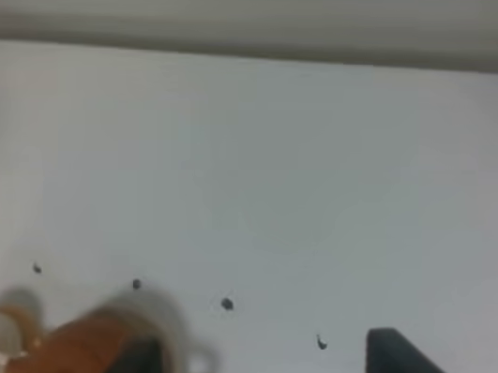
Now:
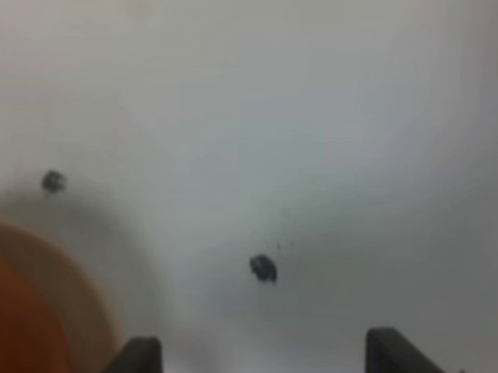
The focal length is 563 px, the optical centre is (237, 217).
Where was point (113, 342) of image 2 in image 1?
[170, 348]
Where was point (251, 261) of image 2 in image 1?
[222, 303]
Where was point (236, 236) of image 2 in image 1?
[214, 294]
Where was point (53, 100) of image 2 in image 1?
[132, 251]
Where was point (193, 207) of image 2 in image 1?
[194, 285]
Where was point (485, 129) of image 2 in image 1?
[313, 222]
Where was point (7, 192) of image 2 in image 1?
[121, 294]
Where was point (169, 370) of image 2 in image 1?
[195, 357]
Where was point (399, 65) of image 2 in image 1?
[271, 201]
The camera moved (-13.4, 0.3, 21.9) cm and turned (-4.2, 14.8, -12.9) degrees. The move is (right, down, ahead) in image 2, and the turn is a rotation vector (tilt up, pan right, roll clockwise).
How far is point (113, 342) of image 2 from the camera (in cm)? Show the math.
Same point in image 1: (170, 348)
Lens distortion: small
Without the rotation = (170, 348) rotated by (4.2, -14.8, 12.9) degrees = (-8, 277)
Disparity in x = -8 - 113 = -121 px
Pixels from centre = -8 - 237 = -245 px
Depth = (focal length · move right - pixels from centre · move ahead) / disparity = (563 · (-13.4) - (-245) · 21.9) / (-121) = (-7544.2 - (-5365.5)) / (-121) = -2178.7 / (-121) = 18.0 cm
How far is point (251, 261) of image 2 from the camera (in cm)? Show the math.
Same point in image 1: (222, 303)
Lens distortion: small
Without the rotation = (222, 303) rotated by (4.2, -14.8, 12.9) degrees = (59, 242)
Disparity in x = 59 - 251 = -192 px
Pixels from centre = 59 - 237 = -178 px
Depth = (focal length · move right - pixels from centre · move ahead) / disparity = (563 · (-13.4) - (-178) · 21.9) / (-192) = (-7544.2 - (-3898.2)) / (-192) = -3646 / (-192) = 19.0 cm
